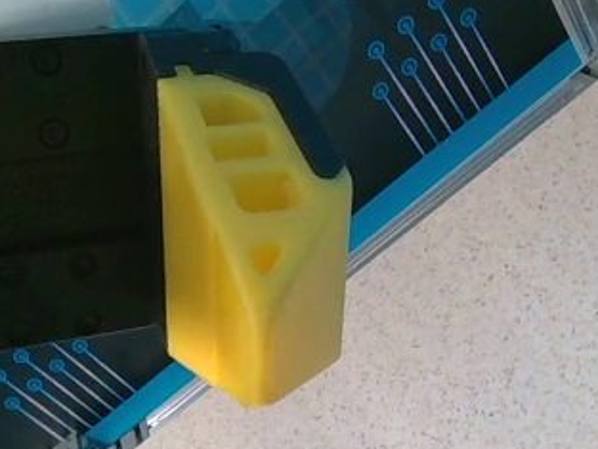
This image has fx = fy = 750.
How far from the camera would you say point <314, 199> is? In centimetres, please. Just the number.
11.9
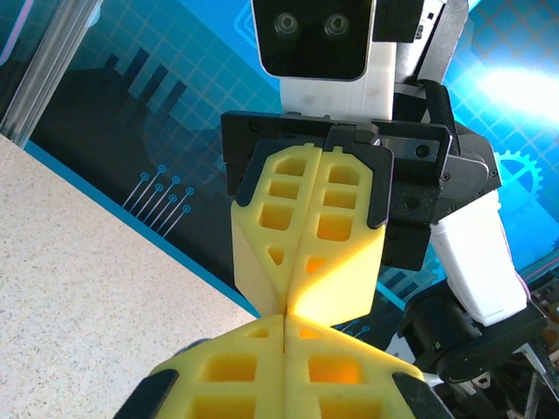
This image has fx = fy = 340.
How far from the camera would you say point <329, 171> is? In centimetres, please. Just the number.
12.1
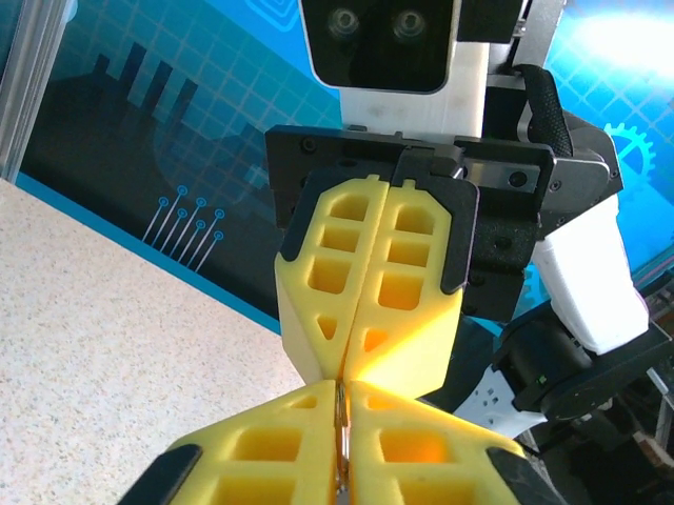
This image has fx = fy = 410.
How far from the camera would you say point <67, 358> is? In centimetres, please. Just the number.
50.8
